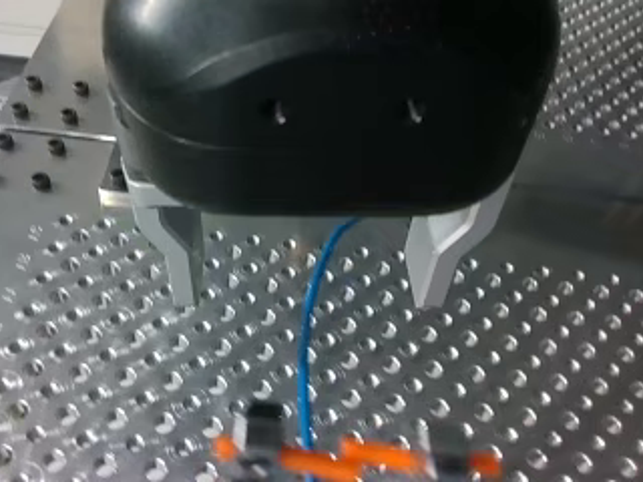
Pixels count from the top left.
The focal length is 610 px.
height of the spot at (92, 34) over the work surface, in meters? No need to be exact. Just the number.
0.00

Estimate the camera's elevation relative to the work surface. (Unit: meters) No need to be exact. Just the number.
0.24

